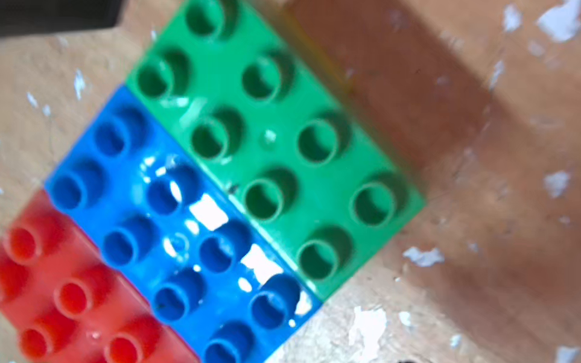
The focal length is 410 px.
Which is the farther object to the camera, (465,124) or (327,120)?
(465,124)

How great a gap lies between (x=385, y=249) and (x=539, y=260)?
4.7 centimetres

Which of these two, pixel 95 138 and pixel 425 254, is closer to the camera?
pixel 95 138

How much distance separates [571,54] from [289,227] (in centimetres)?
9.0

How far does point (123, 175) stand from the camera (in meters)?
0.106

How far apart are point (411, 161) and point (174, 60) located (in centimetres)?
6.9

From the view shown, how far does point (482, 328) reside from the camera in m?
0.120

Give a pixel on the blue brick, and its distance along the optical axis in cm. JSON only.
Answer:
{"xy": [182, 236], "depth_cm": 10.6}

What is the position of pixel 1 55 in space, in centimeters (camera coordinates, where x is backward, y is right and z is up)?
(-16.0, -9.3, 4.0)

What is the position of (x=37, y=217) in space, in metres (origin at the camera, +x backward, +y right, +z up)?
(-0.115, -0.058, -0.008)

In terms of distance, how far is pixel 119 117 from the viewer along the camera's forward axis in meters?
0.100

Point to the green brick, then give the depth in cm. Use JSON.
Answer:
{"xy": [276, 129], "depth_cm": 9.0}

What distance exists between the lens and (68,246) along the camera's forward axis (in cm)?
11.6

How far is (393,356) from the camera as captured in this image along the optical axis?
13.1cm

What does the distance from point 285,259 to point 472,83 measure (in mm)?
70

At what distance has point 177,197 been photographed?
10.1 centimetres

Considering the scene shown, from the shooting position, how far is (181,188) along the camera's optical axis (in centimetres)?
9.9

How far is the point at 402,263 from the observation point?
0.411ft
